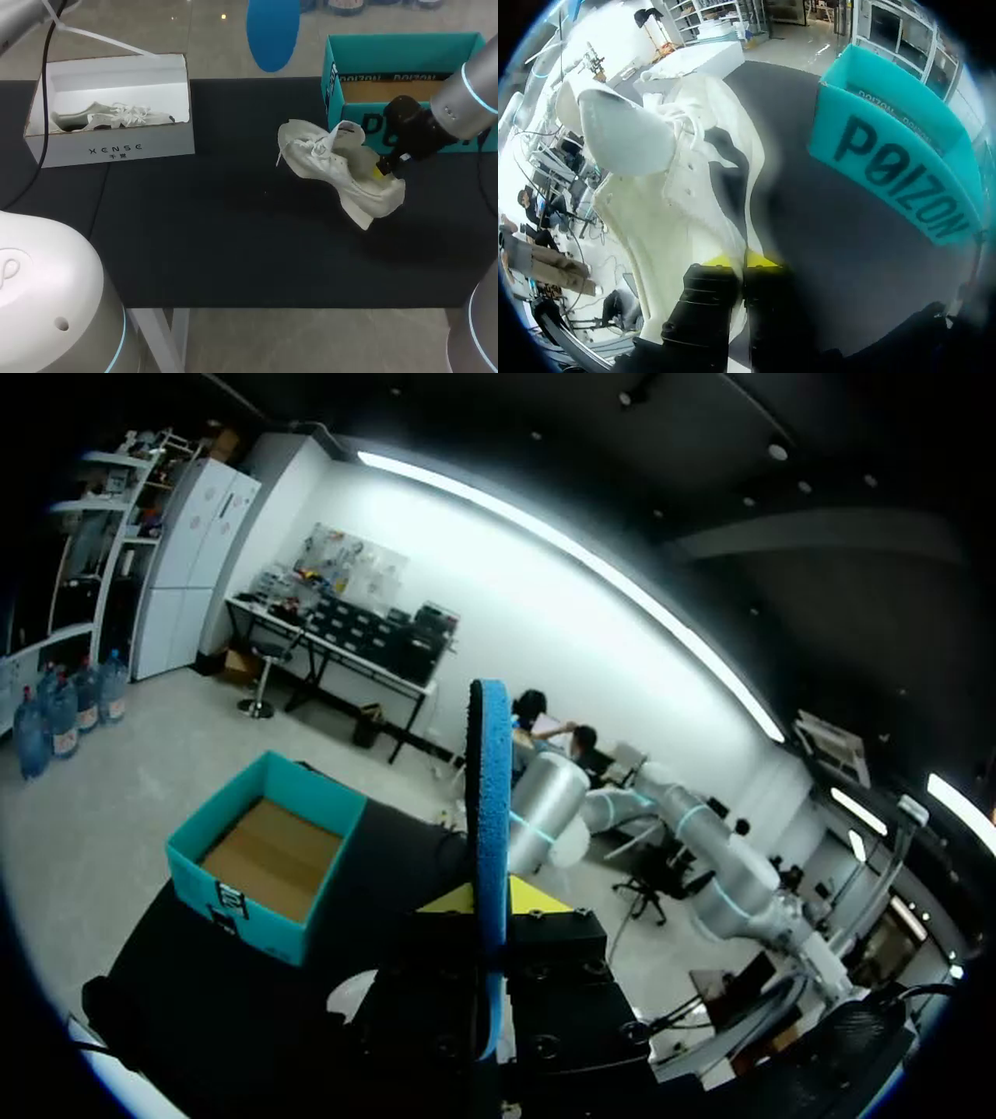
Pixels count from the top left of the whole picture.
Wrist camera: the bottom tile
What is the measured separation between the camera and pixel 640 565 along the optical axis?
8.282 feet

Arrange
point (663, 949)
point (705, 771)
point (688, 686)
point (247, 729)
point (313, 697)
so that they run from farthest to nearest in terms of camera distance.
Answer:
1. point (705, 771)
2. point (688, 686)
3. point (313, 697)
4. point (663, 949)
5. point (247, 729)

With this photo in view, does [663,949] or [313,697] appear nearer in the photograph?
[663,949]

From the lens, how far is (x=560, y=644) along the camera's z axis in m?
3.08

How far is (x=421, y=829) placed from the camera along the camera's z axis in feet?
3.32

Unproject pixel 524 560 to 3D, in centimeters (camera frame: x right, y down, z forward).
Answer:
(25.2, -187.0, 275.8)

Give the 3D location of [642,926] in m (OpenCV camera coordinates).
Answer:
(1.291, 1.559, 2.472)

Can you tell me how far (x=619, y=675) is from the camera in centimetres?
324.1

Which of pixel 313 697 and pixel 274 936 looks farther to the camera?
pixel 313 697

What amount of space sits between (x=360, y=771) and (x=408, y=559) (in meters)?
2.03

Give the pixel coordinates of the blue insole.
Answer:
(490, 791)

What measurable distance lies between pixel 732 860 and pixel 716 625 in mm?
3383

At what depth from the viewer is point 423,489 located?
2397 mm

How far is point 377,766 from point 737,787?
4.72 metres

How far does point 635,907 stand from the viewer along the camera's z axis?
2.74 metres

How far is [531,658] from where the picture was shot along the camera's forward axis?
3114 mm

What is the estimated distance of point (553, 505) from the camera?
7.526 ft

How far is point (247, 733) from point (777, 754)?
6584 mm
